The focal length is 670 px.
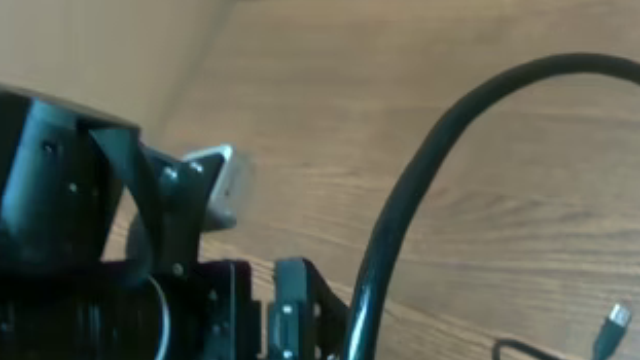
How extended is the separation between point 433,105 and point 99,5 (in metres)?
0.502

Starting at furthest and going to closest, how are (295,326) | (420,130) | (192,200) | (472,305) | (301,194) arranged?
1. (301,194)
2. (420,130)
3. (472,305)
4. (192,200)
5. (295,326)

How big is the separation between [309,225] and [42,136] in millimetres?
495

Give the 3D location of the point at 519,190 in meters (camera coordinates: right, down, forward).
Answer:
(0.182, 0.009, 0.597)

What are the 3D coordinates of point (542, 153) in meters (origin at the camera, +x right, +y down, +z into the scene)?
(0.204, -0.025, 0.599)

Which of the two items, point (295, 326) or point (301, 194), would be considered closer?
point (295, 326)

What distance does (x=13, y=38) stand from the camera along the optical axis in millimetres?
856

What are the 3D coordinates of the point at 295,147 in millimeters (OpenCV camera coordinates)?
(-29, -40, 813)

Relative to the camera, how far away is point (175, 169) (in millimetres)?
362

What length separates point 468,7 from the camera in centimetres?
75.1

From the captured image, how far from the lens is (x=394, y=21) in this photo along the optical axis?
0.815m

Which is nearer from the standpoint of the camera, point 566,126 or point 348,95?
point 566,126

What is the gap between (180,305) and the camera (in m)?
0.322

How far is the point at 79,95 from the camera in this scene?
92.7cm

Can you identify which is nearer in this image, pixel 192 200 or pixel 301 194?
pixel 192 200

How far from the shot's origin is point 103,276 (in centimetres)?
29.9

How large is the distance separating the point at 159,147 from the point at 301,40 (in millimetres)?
267

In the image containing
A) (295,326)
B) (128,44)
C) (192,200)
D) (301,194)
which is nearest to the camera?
(295,326)

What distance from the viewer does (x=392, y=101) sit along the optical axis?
75.0 centimetres

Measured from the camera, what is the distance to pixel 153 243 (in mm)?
329

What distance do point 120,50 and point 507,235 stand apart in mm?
632

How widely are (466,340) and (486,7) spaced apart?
37.9cm

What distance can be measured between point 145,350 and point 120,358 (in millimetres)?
12
